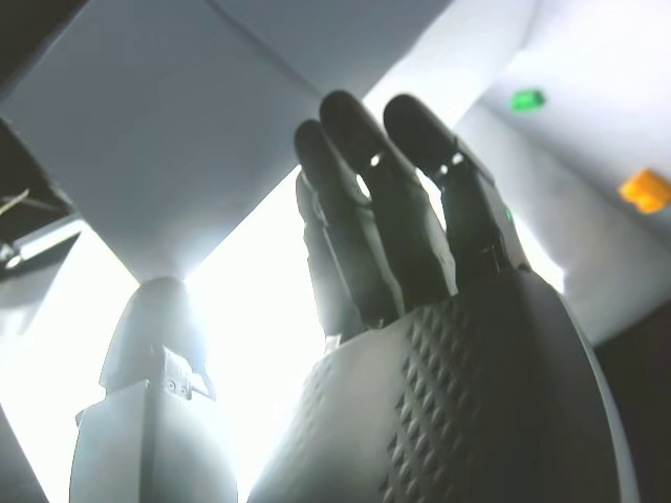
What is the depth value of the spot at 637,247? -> about 35.8 centimeters
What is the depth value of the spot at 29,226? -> about 44.7 centimeters
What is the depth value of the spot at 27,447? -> about 50.3 centimeters
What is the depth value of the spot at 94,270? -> about 52.2 centimeters
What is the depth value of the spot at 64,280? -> about 51.7 centimeters
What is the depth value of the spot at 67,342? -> about 52.0 centimeters
